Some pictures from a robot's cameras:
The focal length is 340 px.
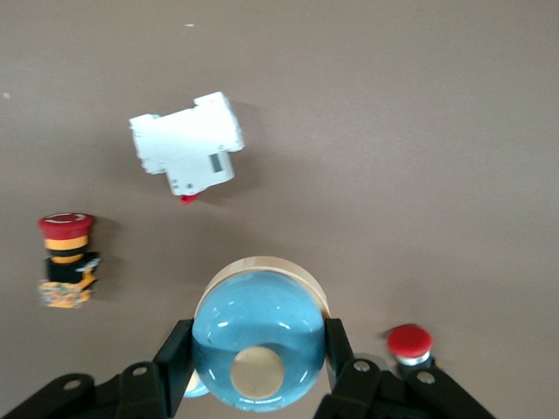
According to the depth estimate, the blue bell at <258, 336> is 12.4 cm from the camera.
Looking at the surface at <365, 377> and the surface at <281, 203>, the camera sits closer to the surface at <365, 377>.
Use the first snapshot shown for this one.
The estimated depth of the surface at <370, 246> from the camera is 30.5 cm.
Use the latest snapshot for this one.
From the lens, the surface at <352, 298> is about 31.3 cm away.
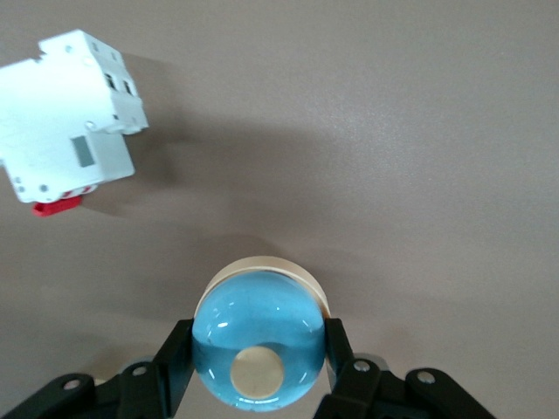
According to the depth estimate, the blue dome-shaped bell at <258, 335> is 12.4 cm from the camera.
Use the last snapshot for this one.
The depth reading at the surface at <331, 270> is 20.5 cm.
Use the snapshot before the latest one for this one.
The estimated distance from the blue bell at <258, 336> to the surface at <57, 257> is 23.7 cm.
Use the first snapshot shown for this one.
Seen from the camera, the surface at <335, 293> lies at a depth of 31.3 cm.
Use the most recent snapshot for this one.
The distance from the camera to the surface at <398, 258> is 20.3 cm.
